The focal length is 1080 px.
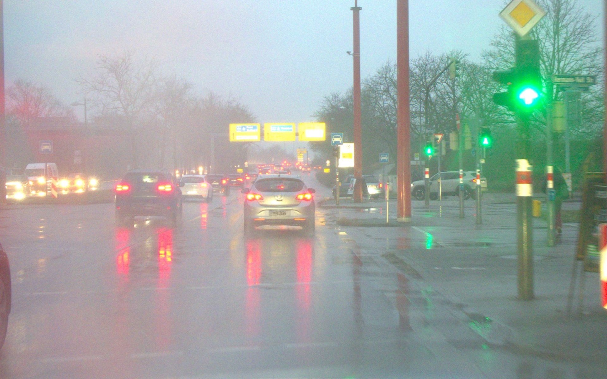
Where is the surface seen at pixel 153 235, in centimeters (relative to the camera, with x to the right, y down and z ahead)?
(-436, 147, 3194)

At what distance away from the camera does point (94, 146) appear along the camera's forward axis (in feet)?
170

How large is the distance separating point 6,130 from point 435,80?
3454 centimetres

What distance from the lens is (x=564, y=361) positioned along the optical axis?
936 centimetres

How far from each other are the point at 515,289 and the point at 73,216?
1478 inches

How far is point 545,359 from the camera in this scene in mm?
9418

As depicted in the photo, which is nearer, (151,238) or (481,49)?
(481,49)

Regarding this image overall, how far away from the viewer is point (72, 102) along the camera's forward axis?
4535cm

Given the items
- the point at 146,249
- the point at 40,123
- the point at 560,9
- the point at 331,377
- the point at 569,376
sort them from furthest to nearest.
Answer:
the point at 40,123 → the point at 146,249 → the point at 560,9 → the point at 569,376 → the point at 331,377

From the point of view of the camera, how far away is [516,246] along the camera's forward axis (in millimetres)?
9498

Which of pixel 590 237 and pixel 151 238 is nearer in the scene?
pixel 590 237

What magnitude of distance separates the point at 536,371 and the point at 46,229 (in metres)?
37.8

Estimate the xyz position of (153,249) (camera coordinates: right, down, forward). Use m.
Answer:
(-4.36, 1.87, 31.90)

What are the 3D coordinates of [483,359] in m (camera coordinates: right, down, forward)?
(1.59, 1.51, 9.43)

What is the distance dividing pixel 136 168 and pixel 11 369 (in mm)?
23694

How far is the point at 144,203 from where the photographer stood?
32.2m

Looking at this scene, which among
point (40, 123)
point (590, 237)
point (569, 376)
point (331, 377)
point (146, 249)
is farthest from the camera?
point (40, 123)

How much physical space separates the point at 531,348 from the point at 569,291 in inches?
23.7

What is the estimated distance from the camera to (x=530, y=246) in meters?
9.57

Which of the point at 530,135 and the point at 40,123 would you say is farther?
the point at 40,123

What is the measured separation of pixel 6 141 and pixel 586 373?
38.4 metres

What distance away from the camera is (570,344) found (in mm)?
9474

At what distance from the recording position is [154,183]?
31870mm
